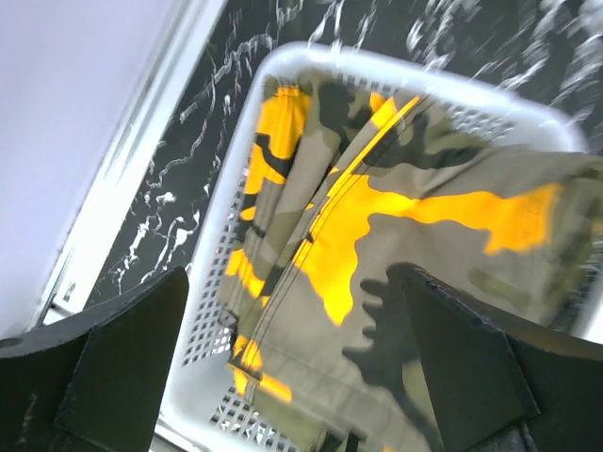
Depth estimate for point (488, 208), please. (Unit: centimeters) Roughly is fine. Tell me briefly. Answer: Relative to the camera, point (488, 208) sits at a depth of 26 cm.
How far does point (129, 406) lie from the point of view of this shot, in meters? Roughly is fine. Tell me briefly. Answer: The camera is separated from point (129, 406) by 0.10 m.
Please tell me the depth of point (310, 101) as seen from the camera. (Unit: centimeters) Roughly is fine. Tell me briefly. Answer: Seen from the camera, point (310, 101) lies at a depth of 29 cm.
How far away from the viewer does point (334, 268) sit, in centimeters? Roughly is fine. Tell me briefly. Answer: The depth of point (334, 268) is 31 cm.
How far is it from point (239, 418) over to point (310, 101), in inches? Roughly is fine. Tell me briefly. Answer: The direct distance between point (239, 418) and point (310, 101) works out to 11 in.
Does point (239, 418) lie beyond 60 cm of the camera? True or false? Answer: False.
